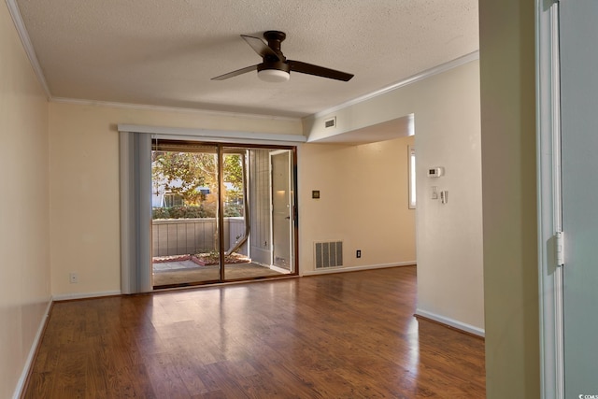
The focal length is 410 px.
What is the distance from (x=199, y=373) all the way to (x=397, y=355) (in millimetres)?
1476

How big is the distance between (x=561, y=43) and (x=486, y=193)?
0.56 metres

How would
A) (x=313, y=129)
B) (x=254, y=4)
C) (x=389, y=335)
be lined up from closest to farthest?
(x=254, y=4)
(x=389, y=335)
(x=313, y=129)

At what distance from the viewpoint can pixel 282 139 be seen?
6309 mm

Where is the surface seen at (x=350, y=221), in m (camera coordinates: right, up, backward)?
(0.87, -0.38, -6.92)

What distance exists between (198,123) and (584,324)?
5346mm

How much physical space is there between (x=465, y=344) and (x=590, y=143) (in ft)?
8.55

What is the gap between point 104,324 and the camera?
4043 mm

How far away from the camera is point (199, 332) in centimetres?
377

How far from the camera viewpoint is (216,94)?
16.4 ft

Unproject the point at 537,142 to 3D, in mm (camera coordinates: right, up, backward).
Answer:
(804, 192, -1382)

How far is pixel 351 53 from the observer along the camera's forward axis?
143 inches

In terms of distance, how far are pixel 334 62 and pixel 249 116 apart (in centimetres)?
259

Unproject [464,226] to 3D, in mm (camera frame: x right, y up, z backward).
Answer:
(1526, -249, -3775)

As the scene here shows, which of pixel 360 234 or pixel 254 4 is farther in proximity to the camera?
pixel 360 234

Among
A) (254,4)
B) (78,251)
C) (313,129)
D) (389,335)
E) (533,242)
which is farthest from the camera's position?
(313,129)

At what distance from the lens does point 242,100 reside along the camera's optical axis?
5289mm

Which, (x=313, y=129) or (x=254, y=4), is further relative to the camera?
(x=313, y=129)

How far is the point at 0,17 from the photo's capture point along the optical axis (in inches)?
91.2

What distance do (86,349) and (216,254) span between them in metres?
2.96

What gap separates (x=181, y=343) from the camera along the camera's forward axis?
3473 mm

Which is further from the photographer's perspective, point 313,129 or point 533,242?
point 313,129

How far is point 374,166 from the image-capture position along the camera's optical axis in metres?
7.12
